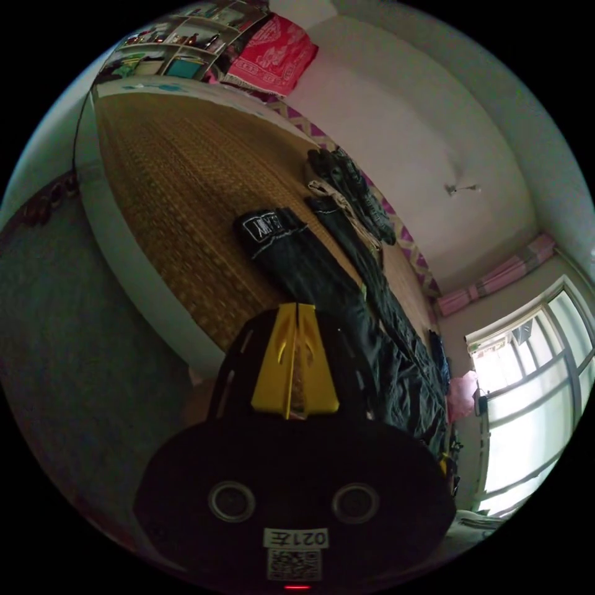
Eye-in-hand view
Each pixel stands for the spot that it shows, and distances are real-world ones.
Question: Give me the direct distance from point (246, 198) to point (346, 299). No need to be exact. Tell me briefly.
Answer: approx 0.23 meters

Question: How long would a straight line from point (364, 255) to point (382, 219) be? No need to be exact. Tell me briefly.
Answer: Estimated: 0.21 meters.

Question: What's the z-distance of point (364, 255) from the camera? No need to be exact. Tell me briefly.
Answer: Somewhere near 0.48 meters.

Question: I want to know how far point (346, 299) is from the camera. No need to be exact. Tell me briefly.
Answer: Maybe 0.29 meters.

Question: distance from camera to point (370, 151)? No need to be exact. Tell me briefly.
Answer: Depth: 1.31 meters.

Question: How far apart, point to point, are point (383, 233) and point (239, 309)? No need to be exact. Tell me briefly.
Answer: Somewhere around 0.60 meters.

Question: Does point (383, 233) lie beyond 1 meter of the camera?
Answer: No.

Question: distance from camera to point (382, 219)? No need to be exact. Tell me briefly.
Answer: 0.55 meters or so.

